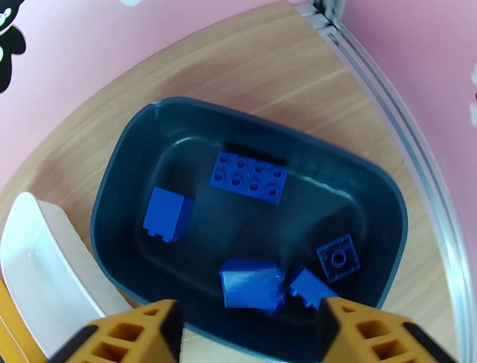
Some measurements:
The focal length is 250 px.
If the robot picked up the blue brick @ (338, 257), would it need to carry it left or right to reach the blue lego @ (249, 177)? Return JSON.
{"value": "left"}
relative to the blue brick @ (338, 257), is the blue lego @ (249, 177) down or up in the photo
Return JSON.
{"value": "up"}
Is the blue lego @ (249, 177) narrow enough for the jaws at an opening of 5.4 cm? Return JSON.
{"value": true}
